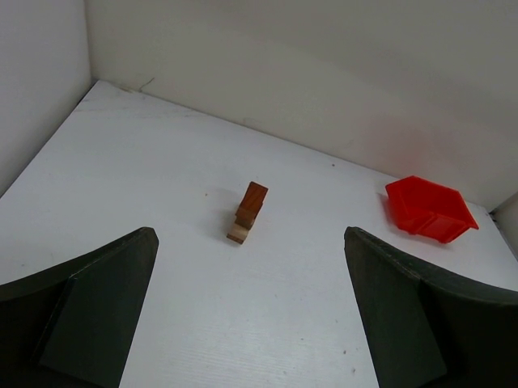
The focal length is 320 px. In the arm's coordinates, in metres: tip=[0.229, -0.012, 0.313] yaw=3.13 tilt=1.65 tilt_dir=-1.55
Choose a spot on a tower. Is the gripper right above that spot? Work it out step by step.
Tower: pixel (250, 205)
Spot straight below the gripper: below the picture
Offset right in the picture ≈ 0.074 m
Offset up in the picture ≈ 0.243 m
Picture right, in the arm's axes = (cos(yaw), sin(yaw)) = (cos(3.13), sin(3.13)) = (-1.000, 0.012)
Picture up, in the arm's axes = (-sin(yaw), cos(yaw)) = (-0.012, -1.000)
Move = offset right * picture right + offset up * picture up = 0.074 * (-1.000, 0.012) + 0.243 * (-0.012, -1.000) = (-0.077, -0.242) m
Target = tip + move = (0.229, -0.012) + (-0.077, -0.242) = (0.152, -0.254) m
Length of the move = sqrt((-0.077)^2 + (-0.242)^2) = 0.254 m
Lined up (within 0.02 m)? 0.254 >= 0.02, so no
